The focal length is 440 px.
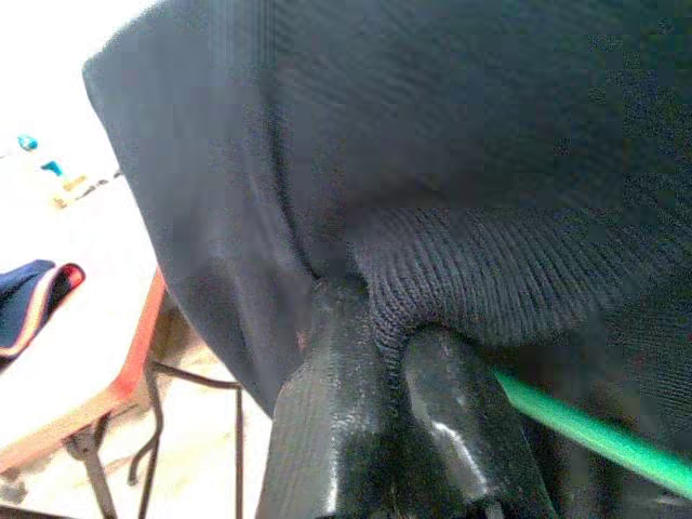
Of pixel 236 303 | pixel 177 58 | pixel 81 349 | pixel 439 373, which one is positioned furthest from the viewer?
pixel 81 349

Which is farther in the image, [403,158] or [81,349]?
[81,349]

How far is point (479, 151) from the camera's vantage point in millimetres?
66

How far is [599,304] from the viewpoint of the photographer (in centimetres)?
7.2

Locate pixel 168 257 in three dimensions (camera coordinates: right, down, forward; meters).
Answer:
(-0.049, 0.000, 0.117)

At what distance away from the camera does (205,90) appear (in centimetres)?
8.2

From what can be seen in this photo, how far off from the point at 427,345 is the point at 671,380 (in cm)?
5.5

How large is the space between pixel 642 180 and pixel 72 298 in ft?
1.70

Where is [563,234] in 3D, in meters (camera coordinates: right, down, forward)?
(0.034, -0.004, 0.069)

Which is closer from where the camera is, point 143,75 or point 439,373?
point 439,373

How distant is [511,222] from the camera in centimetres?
7.0

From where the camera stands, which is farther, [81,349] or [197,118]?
[81,349]

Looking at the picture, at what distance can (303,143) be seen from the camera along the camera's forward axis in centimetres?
7.4

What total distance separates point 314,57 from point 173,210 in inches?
2.43

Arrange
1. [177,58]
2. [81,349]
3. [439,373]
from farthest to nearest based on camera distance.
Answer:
[81,349] > [177,58] > [439,373]

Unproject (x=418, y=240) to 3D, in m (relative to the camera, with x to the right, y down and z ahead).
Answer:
(0.011, -0.003, 0.072)

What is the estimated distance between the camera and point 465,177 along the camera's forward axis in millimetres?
69

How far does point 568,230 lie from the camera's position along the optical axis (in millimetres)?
68

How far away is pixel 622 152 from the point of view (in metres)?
0.06

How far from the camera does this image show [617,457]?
87 mm

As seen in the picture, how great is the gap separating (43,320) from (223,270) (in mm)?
429

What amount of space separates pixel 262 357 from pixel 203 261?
3.2 cm
